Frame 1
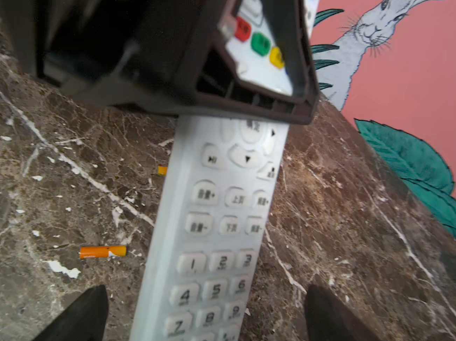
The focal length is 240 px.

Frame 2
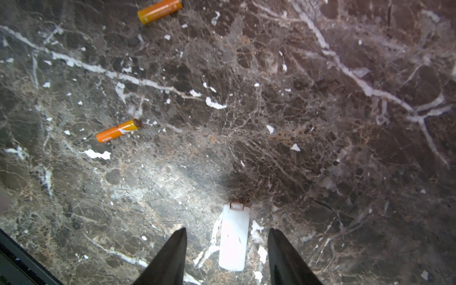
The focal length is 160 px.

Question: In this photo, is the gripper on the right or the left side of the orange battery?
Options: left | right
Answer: right

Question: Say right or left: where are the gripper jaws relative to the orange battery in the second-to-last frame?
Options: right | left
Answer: right

